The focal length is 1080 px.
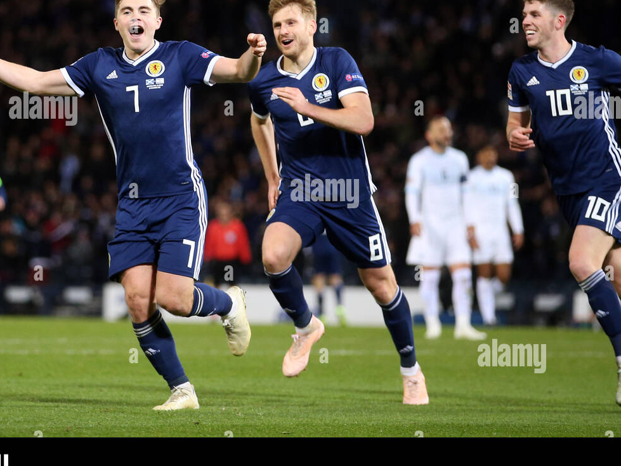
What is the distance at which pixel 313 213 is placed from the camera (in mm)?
7175

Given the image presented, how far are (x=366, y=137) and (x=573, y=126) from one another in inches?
573

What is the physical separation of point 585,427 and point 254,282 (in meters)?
13.2

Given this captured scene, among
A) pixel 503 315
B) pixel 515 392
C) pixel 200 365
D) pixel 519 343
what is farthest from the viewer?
pixel 503 315

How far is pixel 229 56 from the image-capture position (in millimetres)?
24202

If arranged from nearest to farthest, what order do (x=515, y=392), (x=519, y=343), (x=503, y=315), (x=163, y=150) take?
1. (x=163, y=150)
2. (x=515, y=392)
3. (x=519, y=343)
4. (x=503, y=315)

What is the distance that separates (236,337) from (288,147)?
4.34 ft

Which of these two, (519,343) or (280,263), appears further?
(519,343)

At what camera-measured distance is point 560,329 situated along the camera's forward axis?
16.0m

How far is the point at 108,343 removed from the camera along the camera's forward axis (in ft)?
41.0

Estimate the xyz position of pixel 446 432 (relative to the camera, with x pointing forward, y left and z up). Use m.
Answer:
(5.69, -0.72, -1.06)

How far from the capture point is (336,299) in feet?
55.1

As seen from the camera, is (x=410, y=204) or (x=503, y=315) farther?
(x=503, y=315)

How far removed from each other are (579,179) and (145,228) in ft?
9.54

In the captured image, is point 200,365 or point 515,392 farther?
point 200,365

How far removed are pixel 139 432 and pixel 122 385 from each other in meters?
2.90

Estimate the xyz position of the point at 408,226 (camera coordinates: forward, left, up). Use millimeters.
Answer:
(18089, -1646, 101)

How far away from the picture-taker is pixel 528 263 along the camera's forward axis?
17.9m

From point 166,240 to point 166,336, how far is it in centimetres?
66

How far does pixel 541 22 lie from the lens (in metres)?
7.25

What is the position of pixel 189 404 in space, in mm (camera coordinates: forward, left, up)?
(6640, 745, -1052)

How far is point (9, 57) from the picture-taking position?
78.0ft

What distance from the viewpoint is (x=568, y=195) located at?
7.30m
